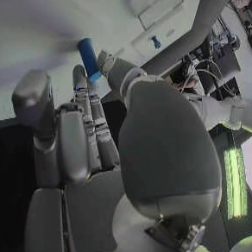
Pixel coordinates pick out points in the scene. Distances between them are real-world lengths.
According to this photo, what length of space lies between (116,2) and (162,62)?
1.296 ft

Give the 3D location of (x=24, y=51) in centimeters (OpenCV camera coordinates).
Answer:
(-10.6, -5.6, 8.1)

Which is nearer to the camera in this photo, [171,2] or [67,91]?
[171,2]

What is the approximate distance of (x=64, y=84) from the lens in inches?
7.45

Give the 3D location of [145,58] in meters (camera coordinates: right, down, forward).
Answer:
(0.055, -0.149, 0.296)

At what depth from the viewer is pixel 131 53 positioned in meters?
0.22

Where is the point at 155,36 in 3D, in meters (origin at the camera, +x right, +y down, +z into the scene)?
(0.061, -0.140, 0.197)

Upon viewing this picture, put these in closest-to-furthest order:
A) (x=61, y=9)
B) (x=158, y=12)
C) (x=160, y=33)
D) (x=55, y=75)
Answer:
(x=61, y=9), (x=158, y=12), (x=55, y=75), (x=160, y=33)

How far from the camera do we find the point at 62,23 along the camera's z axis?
3.30 inches

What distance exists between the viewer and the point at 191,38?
350mm

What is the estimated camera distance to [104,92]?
0.39 metres

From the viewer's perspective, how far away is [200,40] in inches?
17.71

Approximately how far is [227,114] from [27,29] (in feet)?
1.98

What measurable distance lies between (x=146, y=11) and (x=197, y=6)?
0.17m

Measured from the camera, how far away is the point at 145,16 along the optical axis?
0.11m

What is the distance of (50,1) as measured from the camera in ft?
0.19

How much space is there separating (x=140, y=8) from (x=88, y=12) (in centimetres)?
5.8

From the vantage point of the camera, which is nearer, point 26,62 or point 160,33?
point 26,62

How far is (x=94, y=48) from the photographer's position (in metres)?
0.15

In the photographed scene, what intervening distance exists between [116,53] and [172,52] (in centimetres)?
29.7

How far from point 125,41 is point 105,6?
85 millimetres

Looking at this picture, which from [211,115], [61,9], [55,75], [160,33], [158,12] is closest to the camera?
[61,9]

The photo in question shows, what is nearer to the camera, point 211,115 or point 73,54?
point 73,54
